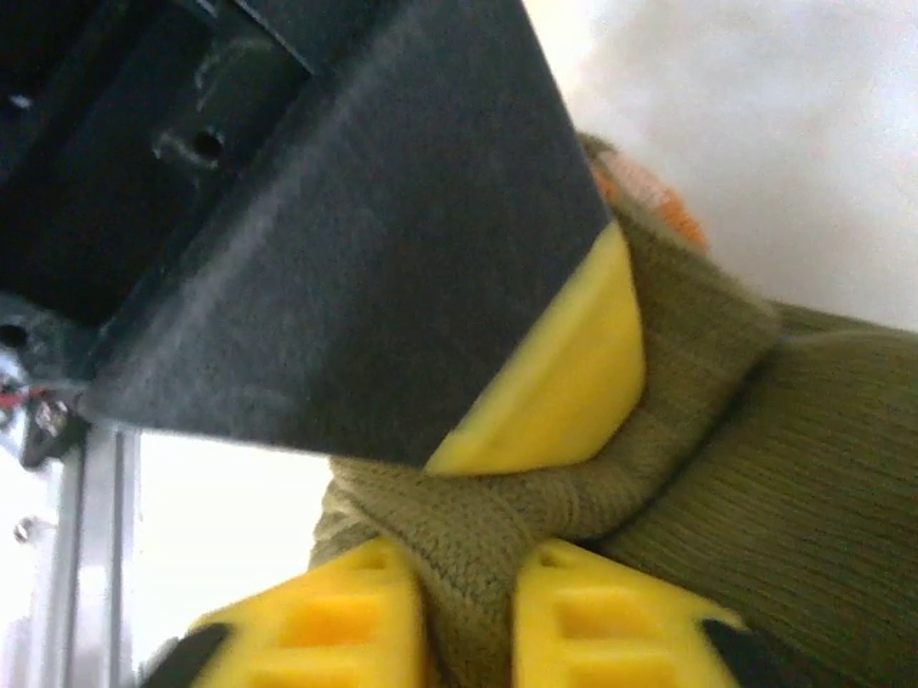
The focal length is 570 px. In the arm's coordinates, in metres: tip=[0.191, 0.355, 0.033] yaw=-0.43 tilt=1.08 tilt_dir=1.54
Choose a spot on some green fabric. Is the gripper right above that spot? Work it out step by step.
Green fabric: pixel (756, 480)
Where the gripper would land: (463, 563)
Gap right in the picture ≈ 0.044 m
Gap up in the picture ≈ 0.009 m
Picture right, in the arm's axes = (cos(yaw), sin(yaw)) = (cos(-0.43), sin(-0.43)) = (0.909, -0.417)
Picture up, in the arm's axes = (-sin(yaw), cos(yaw)) = (0.417, 0.909)
Move = gap right · picture right + gap up · picture up = 0.044 · (0.909, -0.417) + 0.009 · (0.417, 0.909) = (0.044, -0.010) m
New position = tip + move = (0.191, 0.355) + (0.044, -0.010) = (0.235, 0.345) m
Distance to move = √(0.044² + (-0.010)²) = 0.045 m
Lined up (within 0.02 m)? 0.045 ≥ 0.02, so no
